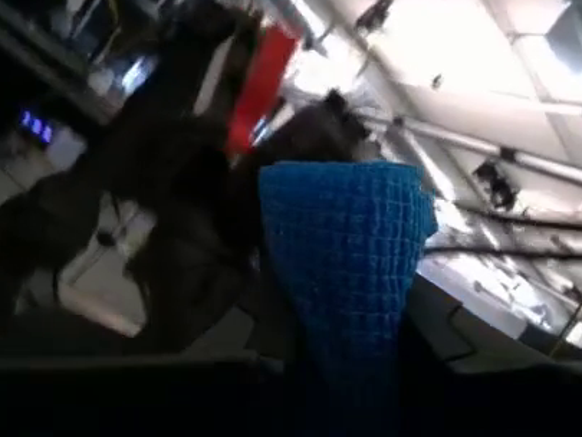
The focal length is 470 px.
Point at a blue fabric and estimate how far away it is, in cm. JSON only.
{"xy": [345, 210], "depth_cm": 7.8}
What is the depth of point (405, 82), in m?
5.002
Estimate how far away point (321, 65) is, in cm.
492.4
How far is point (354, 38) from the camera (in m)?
4.855
